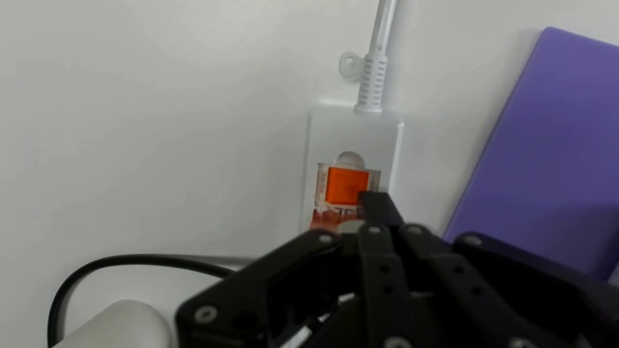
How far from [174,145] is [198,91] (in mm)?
42

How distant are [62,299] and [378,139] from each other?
11.55 inches

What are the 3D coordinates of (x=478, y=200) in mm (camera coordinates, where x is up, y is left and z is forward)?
(-15, -103, 219)

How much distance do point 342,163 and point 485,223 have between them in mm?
107

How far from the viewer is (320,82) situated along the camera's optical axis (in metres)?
0.212

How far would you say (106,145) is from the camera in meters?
0.247

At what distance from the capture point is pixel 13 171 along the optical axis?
0.266 meters

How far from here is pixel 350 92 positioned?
211 millimetres

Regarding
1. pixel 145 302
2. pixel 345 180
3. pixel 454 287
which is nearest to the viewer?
pixel 454 287

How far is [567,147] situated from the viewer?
202 mm

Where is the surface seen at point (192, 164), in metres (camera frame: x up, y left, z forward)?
(0.008, 0.081, 0.241)

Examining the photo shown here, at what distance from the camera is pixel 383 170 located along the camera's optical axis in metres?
0.183

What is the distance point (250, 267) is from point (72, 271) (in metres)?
0.257

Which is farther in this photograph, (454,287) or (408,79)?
(408,79)

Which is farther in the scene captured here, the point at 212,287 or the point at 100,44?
the point at 100,44

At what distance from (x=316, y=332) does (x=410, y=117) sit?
156mm

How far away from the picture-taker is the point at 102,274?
28.2cm

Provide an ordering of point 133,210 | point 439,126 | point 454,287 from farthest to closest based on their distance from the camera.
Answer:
point 133,210, point 439,126, point 454,287

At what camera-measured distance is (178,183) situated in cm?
24.7

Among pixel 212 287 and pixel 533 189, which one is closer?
pixel 212 287

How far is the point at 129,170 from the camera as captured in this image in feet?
0.821

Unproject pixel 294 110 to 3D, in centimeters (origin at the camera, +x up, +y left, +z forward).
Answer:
(4.0, 1.1, 21.9)

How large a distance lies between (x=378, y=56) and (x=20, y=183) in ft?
0.909
